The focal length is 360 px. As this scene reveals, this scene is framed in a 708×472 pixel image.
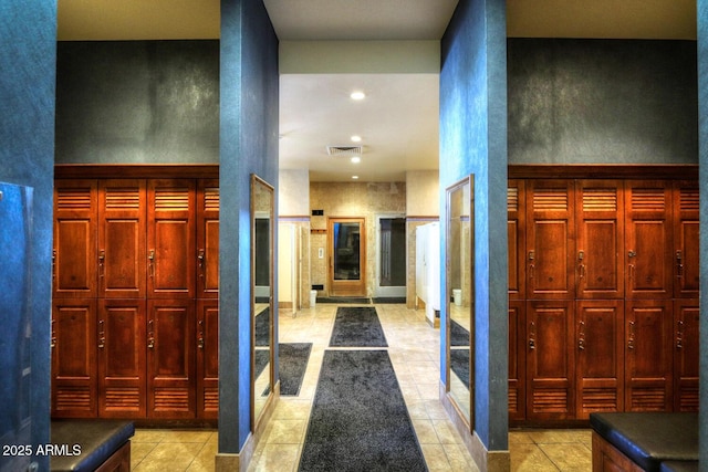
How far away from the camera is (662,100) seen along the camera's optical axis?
10.1ft

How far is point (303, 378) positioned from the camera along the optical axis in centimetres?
406

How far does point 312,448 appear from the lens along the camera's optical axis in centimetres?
267

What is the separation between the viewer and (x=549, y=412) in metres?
2.98

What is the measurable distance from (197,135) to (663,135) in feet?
13.0

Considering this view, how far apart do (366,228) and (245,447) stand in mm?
7668

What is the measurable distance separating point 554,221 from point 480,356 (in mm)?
1390

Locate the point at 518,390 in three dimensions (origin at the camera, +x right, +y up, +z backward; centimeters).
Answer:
(137, -129, -297)

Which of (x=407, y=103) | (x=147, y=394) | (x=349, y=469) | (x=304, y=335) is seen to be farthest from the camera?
(x=304, y=335)

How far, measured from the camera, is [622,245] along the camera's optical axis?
3020 millimetres

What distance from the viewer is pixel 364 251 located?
388 inches

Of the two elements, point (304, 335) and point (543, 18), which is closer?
point (543, 18)

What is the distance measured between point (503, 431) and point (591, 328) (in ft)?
4.43

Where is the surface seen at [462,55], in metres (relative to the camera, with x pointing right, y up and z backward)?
(0.84, 1.40, -2.76)

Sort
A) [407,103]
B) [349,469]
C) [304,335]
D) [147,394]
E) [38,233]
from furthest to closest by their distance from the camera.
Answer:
1. [304,335]
2. [407,103]
3. [147,394]
4. [349,469]
5. [38,233]

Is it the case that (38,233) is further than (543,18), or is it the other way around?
(543,18)

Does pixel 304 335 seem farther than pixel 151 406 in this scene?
Yes

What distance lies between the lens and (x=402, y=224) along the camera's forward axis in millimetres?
10008

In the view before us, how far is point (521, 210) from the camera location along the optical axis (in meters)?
3.00

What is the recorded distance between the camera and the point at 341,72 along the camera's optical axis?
3.42 meters

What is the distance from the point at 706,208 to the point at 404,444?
246 cm

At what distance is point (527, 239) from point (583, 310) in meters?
0.76

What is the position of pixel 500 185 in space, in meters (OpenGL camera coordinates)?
(0.94, 0.33, -2.29)
